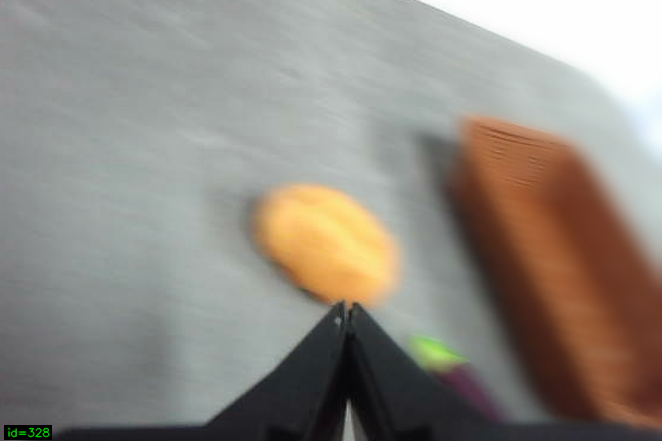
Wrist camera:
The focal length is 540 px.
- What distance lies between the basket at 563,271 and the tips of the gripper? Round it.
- Close to 17 inches.
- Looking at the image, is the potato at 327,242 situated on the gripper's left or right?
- I'd say left.
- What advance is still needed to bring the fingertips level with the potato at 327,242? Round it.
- Around 7 inches forward.
